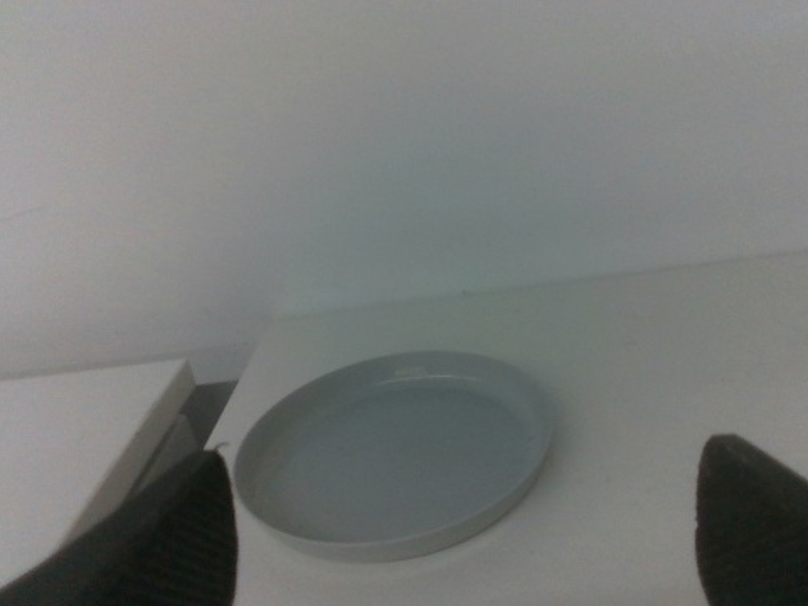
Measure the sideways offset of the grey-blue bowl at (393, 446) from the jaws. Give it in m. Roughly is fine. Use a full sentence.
To line the gripper up with the grey-blue bowl at (393, 446), it needs to move 0.03 meters to the left.
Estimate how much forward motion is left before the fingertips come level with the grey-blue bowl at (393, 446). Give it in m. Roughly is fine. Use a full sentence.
The axial distance from the jaws to the grey-blue bowl at (393, 446) is 0.32 meters.
